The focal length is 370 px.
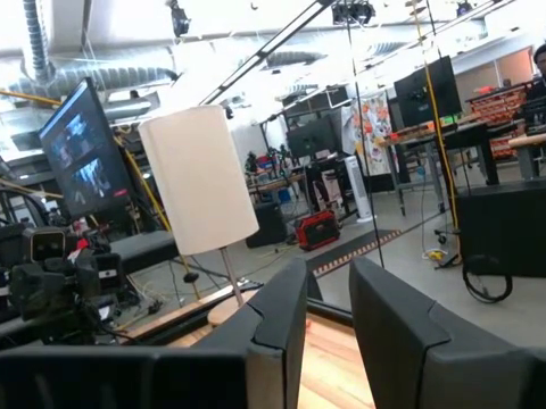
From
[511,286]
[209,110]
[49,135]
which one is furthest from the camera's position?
[511,286]

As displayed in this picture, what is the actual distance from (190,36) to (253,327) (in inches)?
210.58

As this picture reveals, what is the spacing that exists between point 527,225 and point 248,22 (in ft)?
13.728

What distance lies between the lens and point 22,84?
412.3 centimetres

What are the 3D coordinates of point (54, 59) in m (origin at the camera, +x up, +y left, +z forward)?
(1.624, 2.442, 4.277)

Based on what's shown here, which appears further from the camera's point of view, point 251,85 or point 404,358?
point 251,85

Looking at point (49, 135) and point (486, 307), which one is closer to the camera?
point (49, 135)

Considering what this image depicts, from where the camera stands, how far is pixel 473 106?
378.1 centimetres

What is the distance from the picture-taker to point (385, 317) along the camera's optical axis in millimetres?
79

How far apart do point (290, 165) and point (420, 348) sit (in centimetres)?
530.0

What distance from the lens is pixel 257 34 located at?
16.996ft

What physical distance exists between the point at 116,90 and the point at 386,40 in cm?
363.8

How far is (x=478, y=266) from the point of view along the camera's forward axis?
215.0 centimetres

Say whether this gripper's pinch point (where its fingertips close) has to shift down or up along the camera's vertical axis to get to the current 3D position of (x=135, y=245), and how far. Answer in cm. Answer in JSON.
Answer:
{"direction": "down", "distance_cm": 12.4}

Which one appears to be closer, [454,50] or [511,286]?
[511,286]

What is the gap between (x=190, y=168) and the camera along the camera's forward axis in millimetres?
635

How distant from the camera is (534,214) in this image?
199.0cm

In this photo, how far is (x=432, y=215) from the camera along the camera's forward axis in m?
4.065

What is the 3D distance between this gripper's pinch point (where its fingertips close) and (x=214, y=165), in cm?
55.9

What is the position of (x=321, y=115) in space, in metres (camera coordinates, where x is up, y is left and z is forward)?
(1.270, -0.694, 5.221)

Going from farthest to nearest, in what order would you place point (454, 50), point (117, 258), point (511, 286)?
point (454, 50) > point (511, 286) > point (117, 258)

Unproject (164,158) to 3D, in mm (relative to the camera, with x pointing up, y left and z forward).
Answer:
(78, 182, 637)

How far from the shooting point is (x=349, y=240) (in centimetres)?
411.1

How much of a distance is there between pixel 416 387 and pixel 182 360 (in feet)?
0.160

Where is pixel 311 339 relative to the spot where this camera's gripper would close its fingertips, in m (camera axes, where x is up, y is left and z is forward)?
(-0.195, -0.043, 0.473)

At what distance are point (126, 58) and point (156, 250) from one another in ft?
13.732

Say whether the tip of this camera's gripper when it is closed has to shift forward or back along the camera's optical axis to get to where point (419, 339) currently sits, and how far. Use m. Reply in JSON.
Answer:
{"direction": "back", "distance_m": 0.045}
